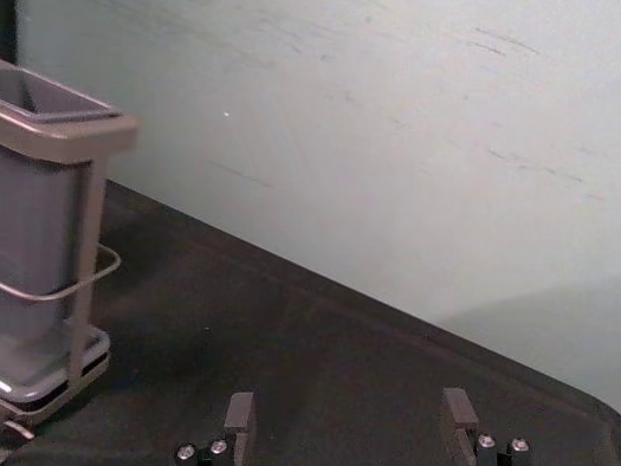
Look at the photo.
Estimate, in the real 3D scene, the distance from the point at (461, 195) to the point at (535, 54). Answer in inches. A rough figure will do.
8

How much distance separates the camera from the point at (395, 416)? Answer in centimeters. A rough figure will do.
33

